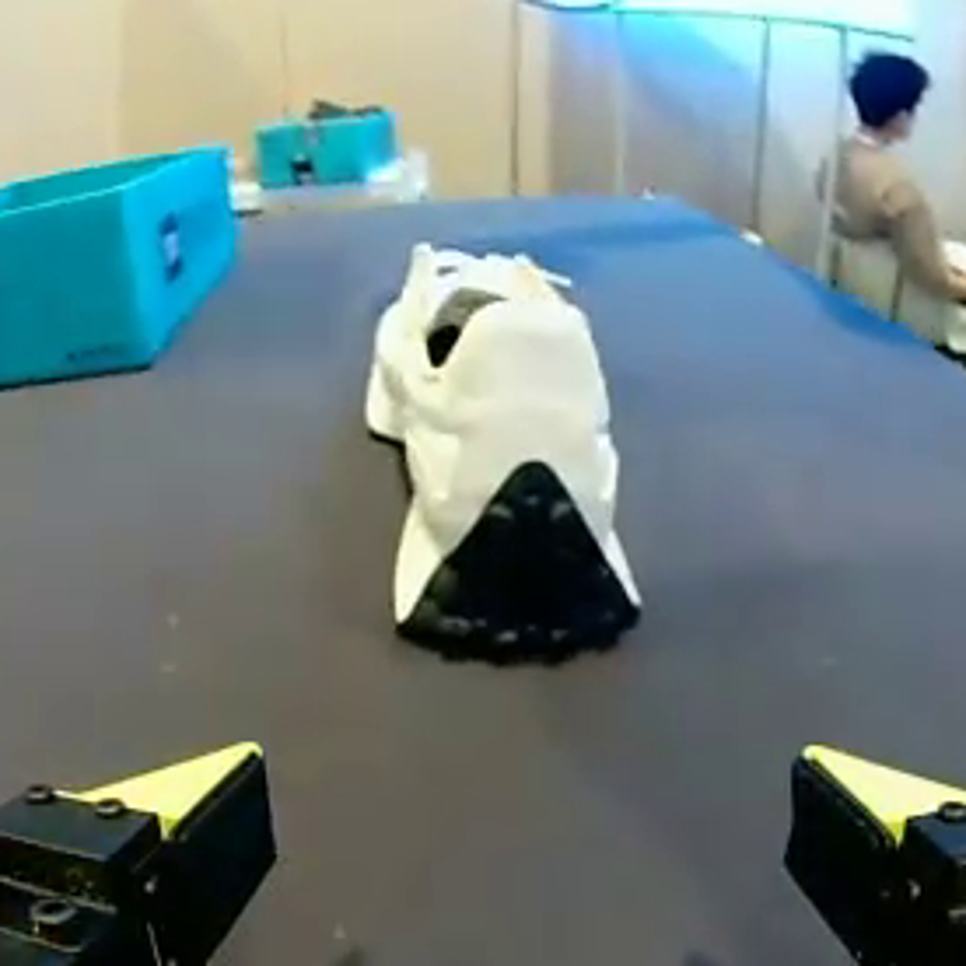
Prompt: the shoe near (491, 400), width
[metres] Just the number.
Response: 0.069

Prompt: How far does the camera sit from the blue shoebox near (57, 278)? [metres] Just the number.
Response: 0.450

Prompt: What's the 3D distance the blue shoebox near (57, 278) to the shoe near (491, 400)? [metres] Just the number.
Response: 0.428

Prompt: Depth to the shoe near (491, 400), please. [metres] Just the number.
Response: 0.222

